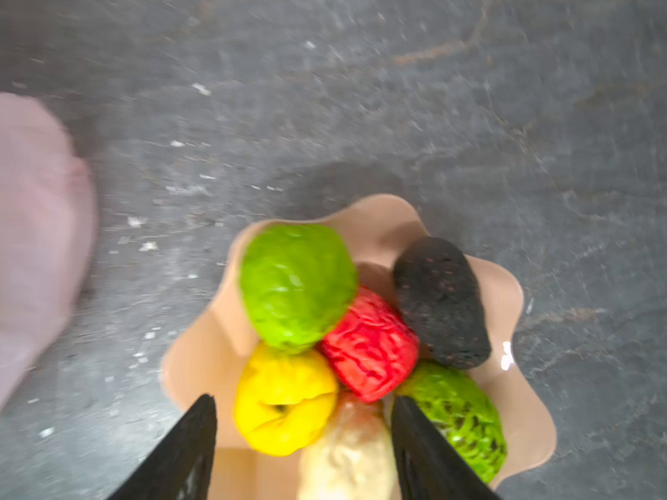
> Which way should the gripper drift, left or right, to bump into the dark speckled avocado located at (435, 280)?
right
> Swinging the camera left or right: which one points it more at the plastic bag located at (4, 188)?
left
